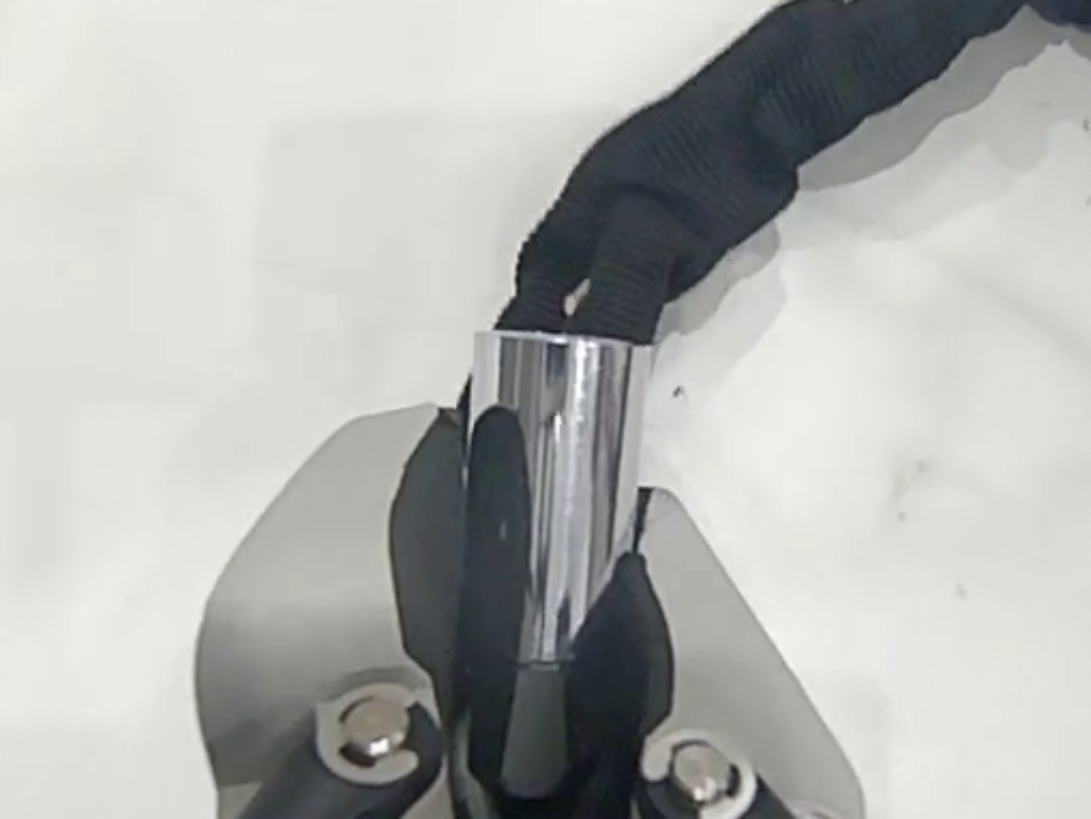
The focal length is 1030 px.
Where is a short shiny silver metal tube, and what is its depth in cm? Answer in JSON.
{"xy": [558, 410], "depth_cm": 11.4}
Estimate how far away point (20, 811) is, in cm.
14.2
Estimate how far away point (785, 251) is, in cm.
15.4
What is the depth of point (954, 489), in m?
0.142
